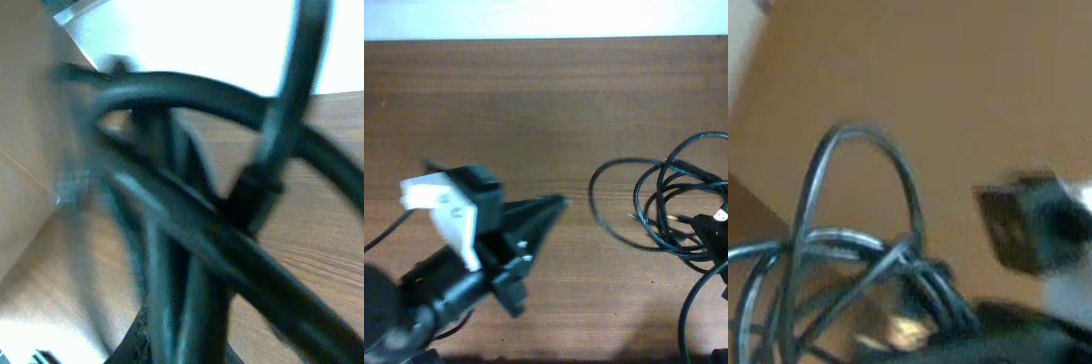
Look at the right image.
Q: What depth does the camera see point <866, 10> at?
A: 98.3 cm
Q: What depth does the camera see point <945, 255> at?
A: 99.5 cm
Q: What depth does the camera see point <807, 96> at?
A: 105.9 cm
Q: What depth does the camera see point <738, 221> at?
A: 103.7 cm
Q: What depth does the camera see point <728, 0> at?
A: 95.1 cm
Q: What depth does the camera see point <793, 165> at?
A: 109.6 cm
Q: Kindly provide the distance between point <945, 255> and point <807, 96>.
A: 35.1 cm
Q: What distance separates point <736, 205> from the camera?
A: 106.8 cm
